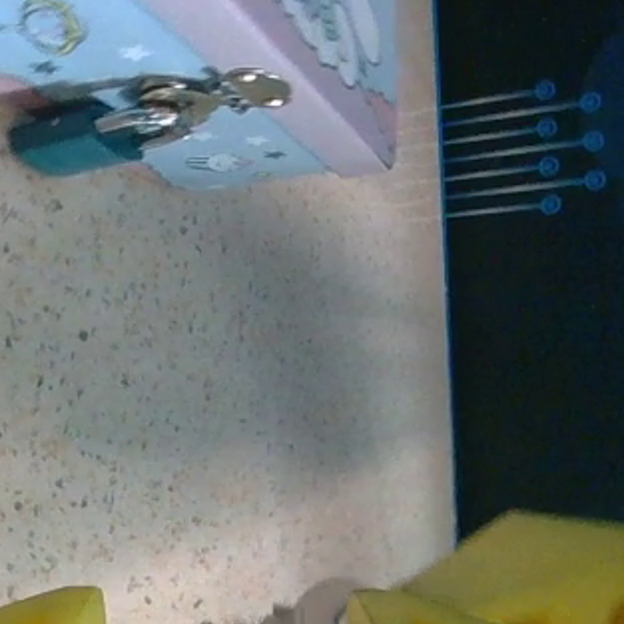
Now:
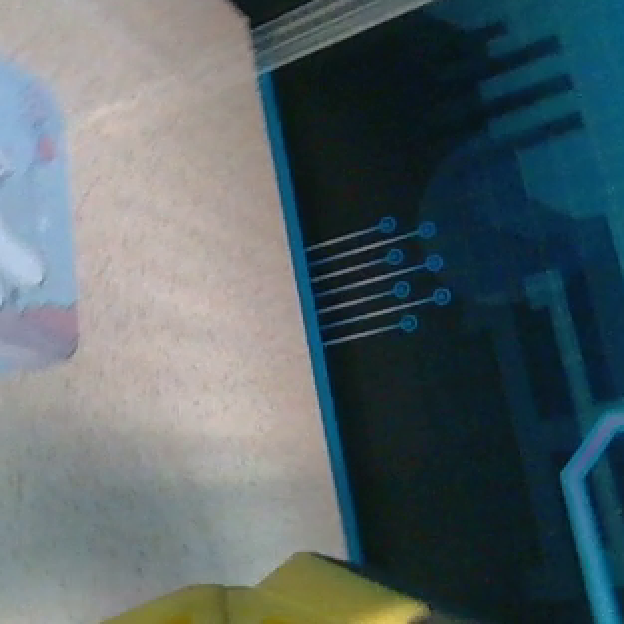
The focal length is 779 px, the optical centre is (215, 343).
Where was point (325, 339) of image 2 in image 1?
[450, 211]
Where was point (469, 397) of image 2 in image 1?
[607, 295]
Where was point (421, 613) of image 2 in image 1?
moved
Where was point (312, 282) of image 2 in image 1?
[444, 144]
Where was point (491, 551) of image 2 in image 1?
[601, 458]
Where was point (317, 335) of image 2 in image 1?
[443, 205]
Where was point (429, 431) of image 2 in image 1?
[554, 325]
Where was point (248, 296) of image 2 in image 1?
[407, 146]
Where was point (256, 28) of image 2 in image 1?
out of view
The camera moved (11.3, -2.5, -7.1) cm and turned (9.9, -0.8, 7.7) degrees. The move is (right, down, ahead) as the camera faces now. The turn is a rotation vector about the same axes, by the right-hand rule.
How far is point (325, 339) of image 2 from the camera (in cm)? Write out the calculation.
In image 1: (450, 211)
Lens distortion: small
Without the rotation = (450, 211) rotated by (-9.9, 0.8, -7.7) degrees = (447, 316)
Shift in x = 447 - 325 = 122 px
Pixels from centre = 447 - 215 = 232 px
Depth = (focal length * move right - pixels from centre * move ahead) / shift = (779 * 11.3 - 232 * (-7.1)) / 122 = (8802.7 - (-1647.2)) / 122 = 10449.9 / 122 = 85.7 cm
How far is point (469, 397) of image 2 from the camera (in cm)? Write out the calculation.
In image 1: (607, 295)
Lens distortion: small
Without the rotation = (607, 295) rotated by (-9.9, 0.8, -7.7) degrees = (619, 376)
Shift in x = 619 - 469 = 150 px
Pixels from centre = 619 - 215 = 404 px
Depth = (focal length * move right - pixels from centre * move ahead) / shift = (779 * 11.3 - 404 * (-7.1)) / 150 = (8802.7 - (-2868.4)) / 150 = 11671.1 / 150 = 77.8 cm
